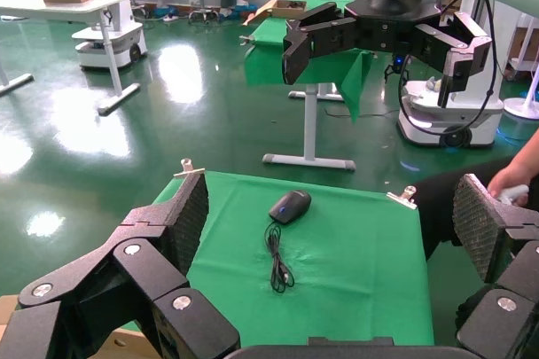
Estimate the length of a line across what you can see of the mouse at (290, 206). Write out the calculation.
Actual size ≈ 9.8 cm
Edges: (275, 222), (306, 191)
Apparent size = √((306 - 275)² + (222 - 191)²) = 44 px
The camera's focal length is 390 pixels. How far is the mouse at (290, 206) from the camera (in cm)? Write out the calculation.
Distance = focal length × actual size / apparent size = 390 × 9.8 / 44 = 86.9 cm
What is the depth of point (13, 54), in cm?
369.2
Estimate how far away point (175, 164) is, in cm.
232.1
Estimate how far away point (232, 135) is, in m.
2.633
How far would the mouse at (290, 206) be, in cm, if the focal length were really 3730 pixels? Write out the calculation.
Distance = focal length × actual size / apparent size = 3730 × 9.8 / 44 = 830.8 cm
